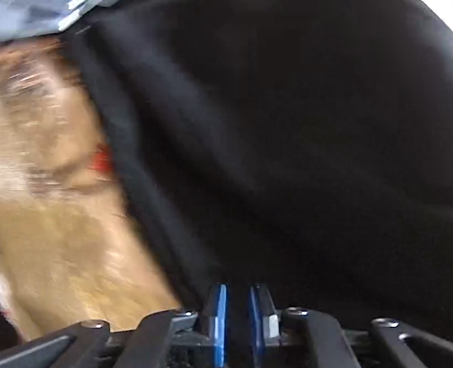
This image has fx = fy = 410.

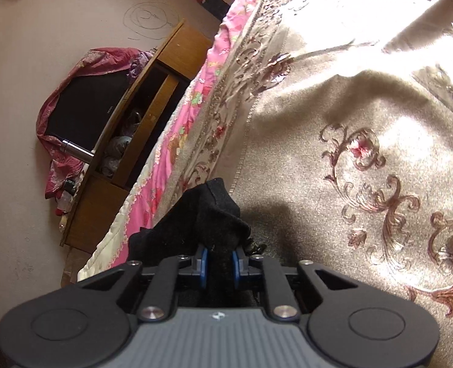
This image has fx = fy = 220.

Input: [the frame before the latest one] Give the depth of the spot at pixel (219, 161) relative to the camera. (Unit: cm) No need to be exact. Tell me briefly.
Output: The spot at pixel (219, 161) sits 22 centimeters from the camera.
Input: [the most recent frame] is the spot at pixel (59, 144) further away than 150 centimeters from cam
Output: No.
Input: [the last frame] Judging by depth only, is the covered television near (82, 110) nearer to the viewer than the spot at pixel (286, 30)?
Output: No.
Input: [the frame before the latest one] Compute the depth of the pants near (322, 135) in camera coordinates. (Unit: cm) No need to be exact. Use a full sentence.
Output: Along the camera's viewing axis, the pants near (322, 135) are 21 centimeters out.
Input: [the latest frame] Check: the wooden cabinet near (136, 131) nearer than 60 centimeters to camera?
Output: No.
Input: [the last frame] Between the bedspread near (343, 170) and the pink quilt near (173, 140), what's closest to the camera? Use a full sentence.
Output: Looking at the bedspread near (343, 170) and the pink quilt near (173, 140), what sits nearer the lens is the bedspread.
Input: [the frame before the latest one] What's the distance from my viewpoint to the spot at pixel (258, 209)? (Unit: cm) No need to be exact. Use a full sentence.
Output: Seen from the camera, the spot at pixel (258, 209) lies at a depth of 21 centimeters.
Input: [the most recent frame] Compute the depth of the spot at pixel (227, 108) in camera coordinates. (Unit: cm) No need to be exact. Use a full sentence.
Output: In camera coordinates, the spot at pixel (227, 108) has a depth of 34 centimeters.
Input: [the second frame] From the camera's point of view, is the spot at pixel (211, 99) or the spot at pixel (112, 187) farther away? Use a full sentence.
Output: Seen from the camera, of the spot at pixel (112, 187) and the spot at pixel (211, 99) the further one is the spot at pixel (112, 187).
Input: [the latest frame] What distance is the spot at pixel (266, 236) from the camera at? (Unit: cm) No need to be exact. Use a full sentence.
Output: In camera coordinates, the spot at pixel (266, 236) has a depth of 18 centimeters.
